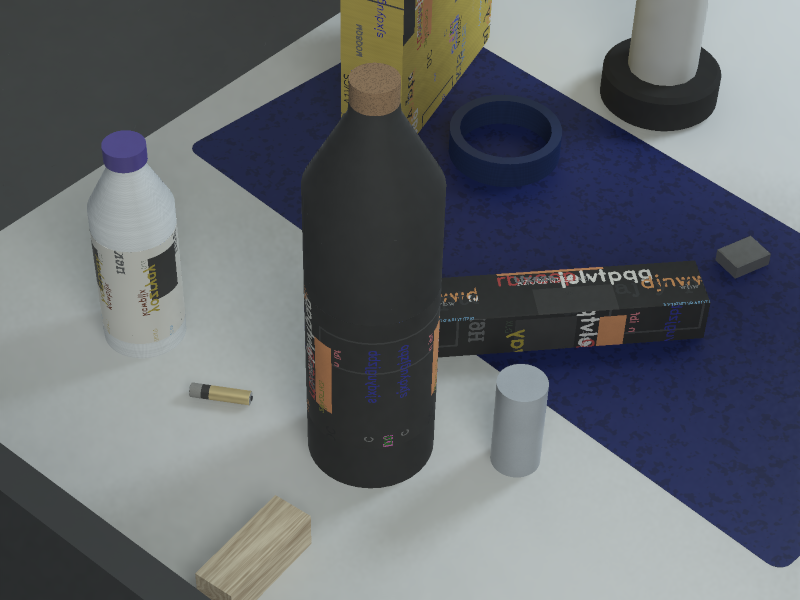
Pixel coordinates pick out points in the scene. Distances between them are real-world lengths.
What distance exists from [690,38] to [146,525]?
2.019ft

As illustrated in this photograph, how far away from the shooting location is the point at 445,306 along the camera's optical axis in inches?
48.69

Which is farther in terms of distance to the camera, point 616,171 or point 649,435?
point 616,171

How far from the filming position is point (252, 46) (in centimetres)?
285.2

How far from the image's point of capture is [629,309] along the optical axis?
4.071 feet

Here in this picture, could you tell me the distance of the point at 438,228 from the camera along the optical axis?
103.3cm

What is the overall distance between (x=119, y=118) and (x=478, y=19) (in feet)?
4.30

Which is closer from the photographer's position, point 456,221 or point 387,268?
point 387,268

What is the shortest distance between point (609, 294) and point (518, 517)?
197mm

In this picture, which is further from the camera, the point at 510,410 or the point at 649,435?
the point at 649,435

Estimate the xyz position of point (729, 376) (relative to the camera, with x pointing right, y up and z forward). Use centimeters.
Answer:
(24.0, -5.6, 124.4)

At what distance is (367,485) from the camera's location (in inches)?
45.65

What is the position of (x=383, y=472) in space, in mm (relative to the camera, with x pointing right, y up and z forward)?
(-11, -116, 1151)

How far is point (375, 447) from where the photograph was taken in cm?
113.3

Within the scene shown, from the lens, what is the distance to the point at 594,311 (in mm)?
1238

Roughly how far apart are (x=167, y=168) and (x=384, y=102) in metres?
0.47

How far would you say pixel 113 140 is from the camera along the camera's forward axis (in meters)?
1.15
